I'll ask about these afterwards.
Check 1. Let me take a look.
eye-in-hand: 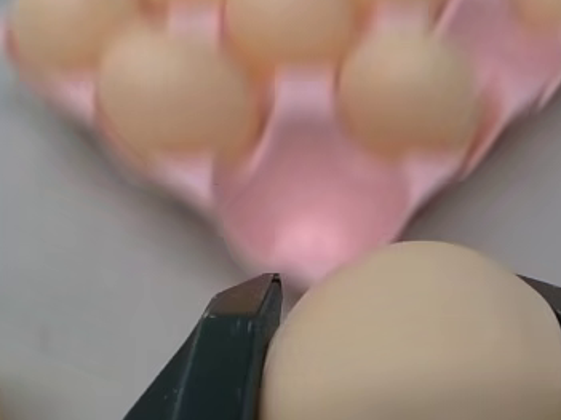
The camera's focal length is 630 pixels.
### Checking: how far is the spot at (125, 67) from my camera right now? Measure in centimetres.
16.2 centimetres

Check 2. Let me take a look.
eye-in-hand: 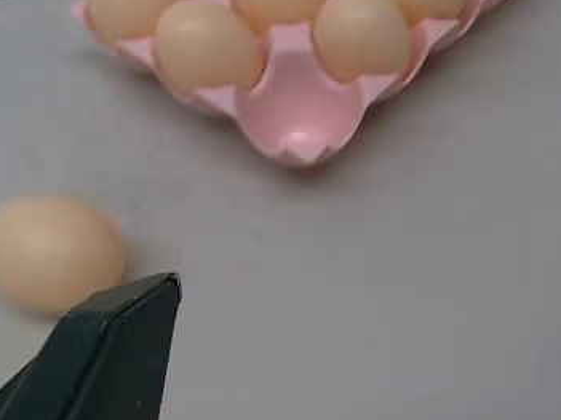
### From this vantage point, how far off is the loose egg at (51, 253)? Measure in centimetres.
19.5 centimetres

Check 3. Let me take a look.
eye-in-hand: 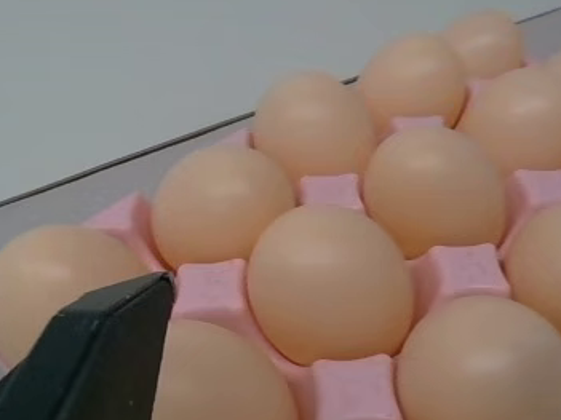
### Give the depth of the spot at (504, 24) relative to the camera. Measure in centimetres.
24.0 centimetres

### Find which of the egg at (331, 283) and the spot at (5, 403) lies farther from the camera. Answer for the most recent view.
the egg at (331, 283)

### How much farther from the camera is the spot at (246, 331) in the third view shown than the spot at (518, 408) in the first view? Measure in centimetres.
7.9 centimetres

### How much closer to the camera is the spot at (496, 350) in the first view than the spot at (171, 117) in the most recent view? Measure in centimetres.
19.7 centimetres

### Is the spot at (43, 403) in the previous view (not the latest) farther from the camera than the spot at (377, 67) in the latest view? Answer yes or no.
no

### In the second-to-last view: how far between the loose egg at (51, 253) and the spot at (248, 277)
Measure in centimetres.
6.5 centimetres

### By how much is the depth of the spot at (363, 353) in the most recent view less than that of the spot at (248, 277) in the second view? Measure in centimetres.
8.5 centimetres

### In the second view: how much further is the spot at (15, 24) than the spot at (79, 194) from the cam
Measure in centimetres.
6.7 centimetres

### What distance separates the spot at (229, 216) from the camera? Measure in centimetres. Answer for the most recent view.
15.8 centimetres

